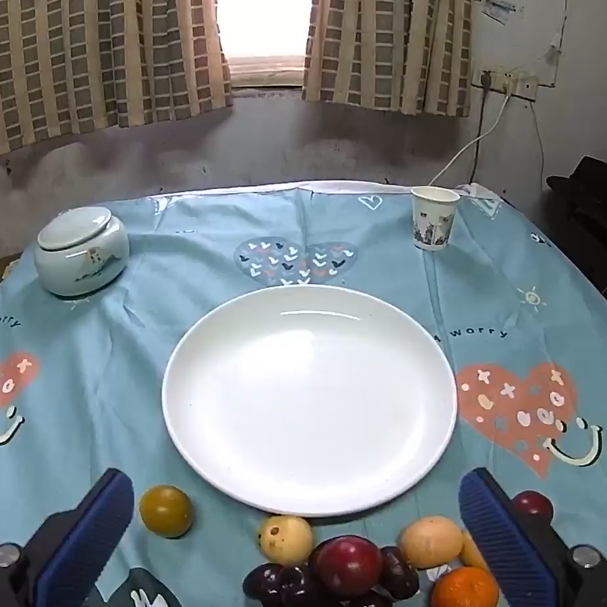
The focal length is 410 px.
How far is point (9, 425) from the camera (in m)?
0.330
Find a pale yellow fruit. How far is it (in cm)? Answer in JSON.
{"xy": [287, 538], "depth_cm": 24.8}
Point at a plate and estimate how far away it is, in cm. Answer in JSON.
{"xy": [310, 399], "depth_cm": 36.6}
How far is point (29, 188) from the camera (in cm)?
100.3
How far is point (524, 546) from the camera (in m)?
0.071
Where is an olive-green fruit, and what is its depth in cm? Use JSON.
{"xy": [165, 511], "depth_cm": 26.1}
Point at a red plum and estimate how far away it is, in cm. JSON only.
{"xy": [346, 564], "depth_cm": 21.4}
